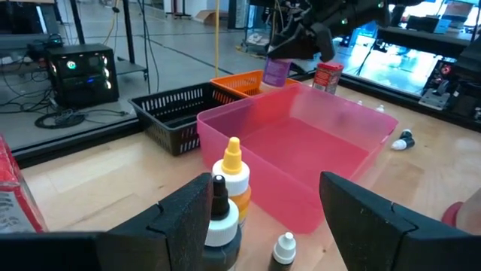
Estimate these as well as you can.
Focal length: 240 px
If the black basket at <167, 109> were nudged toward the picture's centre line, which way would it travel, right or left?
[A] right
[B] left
A
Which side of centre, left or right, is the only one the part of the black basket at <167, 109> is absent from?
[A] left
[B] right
B
